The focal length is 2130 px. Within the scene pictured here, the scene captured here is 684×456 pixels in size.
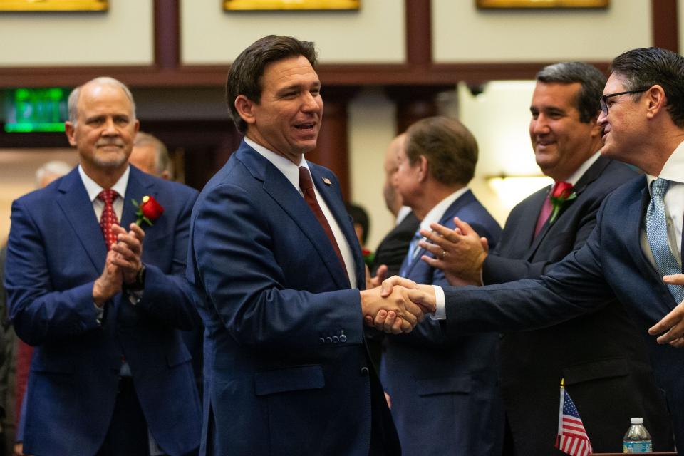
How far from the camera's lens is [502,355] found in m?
8.02

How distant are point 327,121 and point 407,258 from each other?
1001 cm

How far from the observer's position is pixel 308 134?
659cm

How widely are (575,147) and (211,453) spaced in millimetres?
2527

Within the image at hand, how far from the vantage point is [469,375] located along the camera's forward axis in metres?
8.32

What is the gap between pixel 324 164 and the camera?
1892 centimetres

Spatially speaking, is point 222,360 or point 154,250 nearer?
point 222,360

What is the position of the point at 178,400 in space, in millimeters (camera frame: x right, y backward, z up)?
(-610, -7952, -644)

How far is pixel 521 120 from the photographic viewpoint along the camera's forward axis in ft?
70.2

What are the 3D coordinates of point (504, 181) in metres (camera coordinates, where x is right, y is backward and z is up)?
(1.62, -21.16, 0.46)

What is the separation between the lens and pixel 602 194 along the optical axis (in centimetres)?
782

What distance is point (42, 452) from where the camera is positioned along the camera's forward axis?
25.3ft

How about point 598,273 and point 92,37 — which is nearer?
point 598,273

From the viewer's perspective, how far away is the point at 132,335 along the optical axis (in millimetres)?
7915

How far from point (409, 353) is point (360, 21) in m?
10.8

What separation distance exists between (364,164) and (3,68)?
133 inches

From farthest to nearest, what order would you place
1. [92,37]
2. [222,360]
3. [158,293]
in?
[92,37] > [158,293] > [222,360]

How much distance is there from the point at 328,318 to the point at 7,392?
515 cm

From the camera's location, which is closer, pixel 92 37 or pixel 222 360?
pixel 222 360

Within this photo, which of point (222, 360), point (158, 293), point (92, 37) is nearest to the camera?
point (222, 360)

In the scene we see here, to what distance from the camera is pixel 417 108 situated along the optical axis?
19.5 m

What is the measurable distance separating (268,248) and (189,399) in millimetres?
1956

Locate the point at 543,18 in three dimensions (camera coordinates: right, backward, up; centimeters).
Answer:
(183, -1937, 191)
